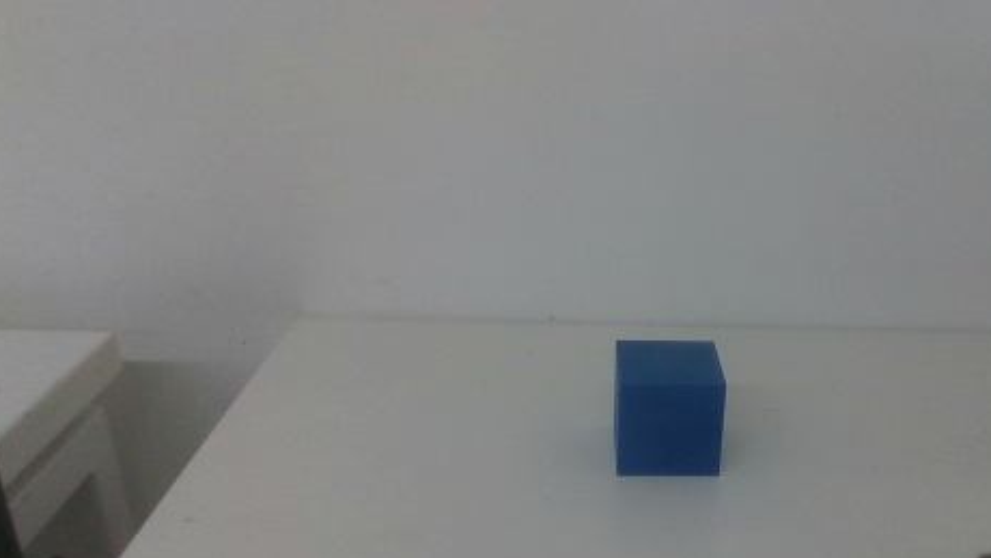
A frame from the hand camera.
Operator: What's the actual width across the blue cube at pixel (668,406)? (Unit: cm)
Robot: 5 cm.
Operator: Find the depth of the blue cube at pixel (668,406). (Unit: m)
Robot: 0.47 m.
